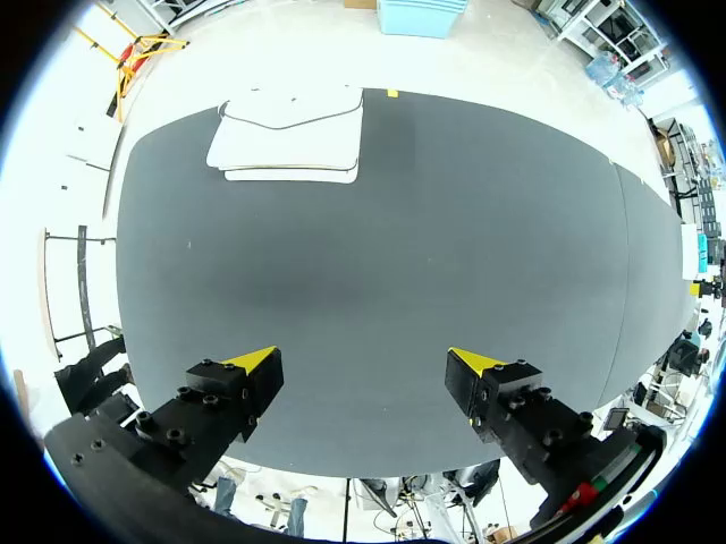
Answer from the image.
(1) In three-dimensional space, how far apart are the bag at (288, 137) and the point at (368, 219)? Reply in plain English.
Solution: Around 14.9 centimetres, point to point.
(2) is the bag at (288, 137) further away than 10 centimetres from cam
Solution: Yep
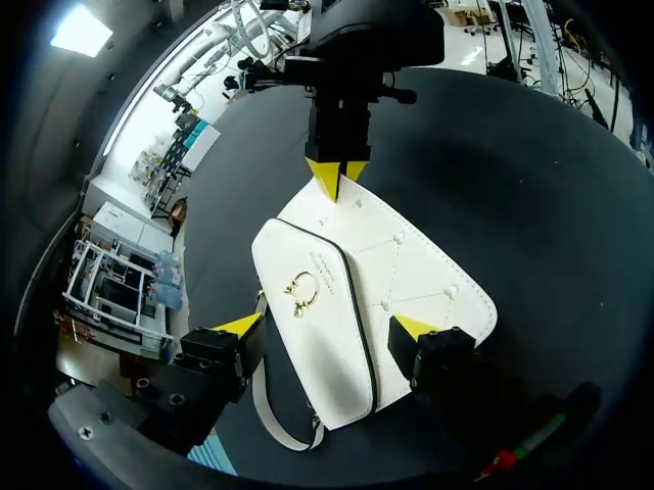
(3) In three-dimensional space, how far apart are the point at (413, 166) and the point at (201, 217)? Reply in plain English.
Solution: Around 61.3 centimetres, point to point.
(4) is the point at (201, 217) further away than 33 centimetres from cam
Solution: Yep
